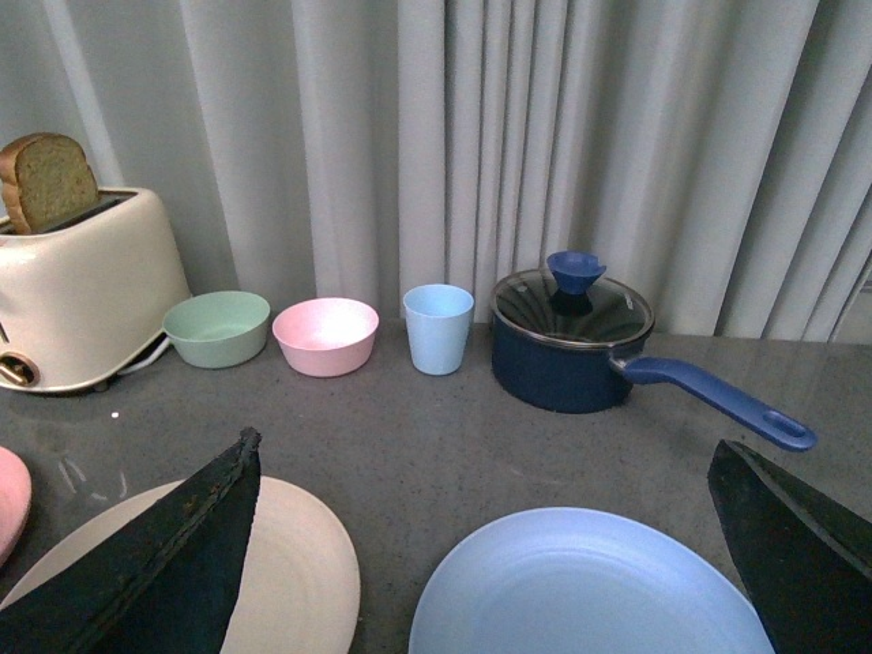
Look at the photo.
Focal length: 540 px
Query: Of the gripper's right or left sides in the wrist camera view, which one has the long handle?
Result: Right
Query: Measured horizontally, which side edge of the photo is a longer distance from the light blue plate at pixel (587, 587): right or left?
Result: Left
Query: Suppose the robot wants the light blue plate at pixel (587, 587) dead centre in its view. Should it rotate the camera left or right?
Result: Right
